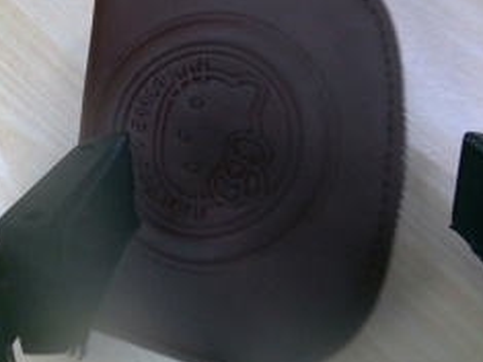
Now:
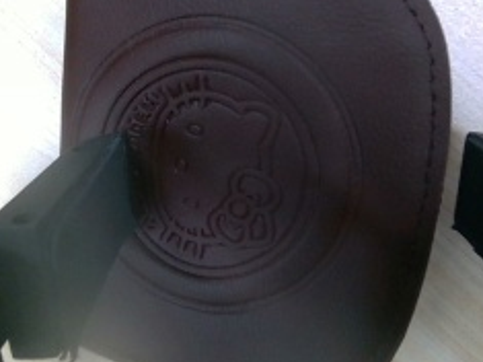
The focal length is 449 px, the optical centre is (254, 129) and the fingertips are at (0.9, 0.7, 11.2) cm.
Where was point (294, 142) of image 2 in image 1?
[280, 108]
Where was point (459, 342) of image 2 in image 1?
[449, 336]
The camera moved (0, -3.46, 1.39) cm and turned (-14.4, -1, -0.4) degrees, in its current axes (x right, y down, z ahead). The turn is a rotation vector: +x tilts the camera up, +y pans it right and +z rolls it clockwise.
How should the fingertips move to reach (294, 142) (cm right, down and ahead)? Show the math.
In image 1: (280, 108)
Lens distortion: small
With the camera's turn undone = (280, 108) rotated by (14.4, 1, 0.4) degrees = (290, -9)
Disparity in y = -9 - 142 = -151 px
Pixels from centre = -9 - 129 = -138 px
Depth = (focal length × move down - pixels from centre × move ahead) / disparity = (449 × (-3.46) - (-138) × 1.39) / (-151) = (-1553.54 - (-191.82)) / (-151) = -1361.72 / (-151) = 9.0 cm
Right of the camera = (x - centre x) × depth / focal length = (294 - 254) × 9.0 / 449 = 0.8 cm
Down from the camera = (y - centre y) × depth / focal length = (142 - 129) × 9.0 / 449 = 0.3 cm
From the fingertips = (right, down, depth) - fingertips = (0.8, 0.3, 9.0) - (0.9, 0.7, 11.2) = (-0.1, -0.4, -2.2) cm
Between the fingers? maybe
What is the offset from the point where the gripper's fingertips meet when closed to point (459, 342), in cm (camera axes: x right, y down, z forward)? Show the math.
In image 1: (449, 336)
Lens distortion: small
With the camera's turn undone = (449, 336) rotated by (14.4, 1, 0.4) degrees = (442, 213)
Disparity in y = 213 - 342 = -129 px
Pixels from centre = 213 - 129 = 84 px
Depth = (focal length × move down - pixels from centre × move ahead) / disparity = (449 × (-3.46) - 84 × 1.39) / (-129) = (-1553.54 - 116.76) / (-129) = -1670.3 / (-129) = 12.9 cm
Right of the camera = (x - centre x) × depth / focal length = (459 - 254) × 12.9 / 449 = 5.9 cm
Down from the camera = (y - centre y) × depth / focal length = (342 - 129) × 12.9 / 449 = 6.1 cm
From the fingertips = (right, down, depth) - fingertips = (5.9, 6.1, 12.9) - (0.9, 0.7, 11.2) = (5.0, 5.4, 1.7) cm
Between the fingers? no
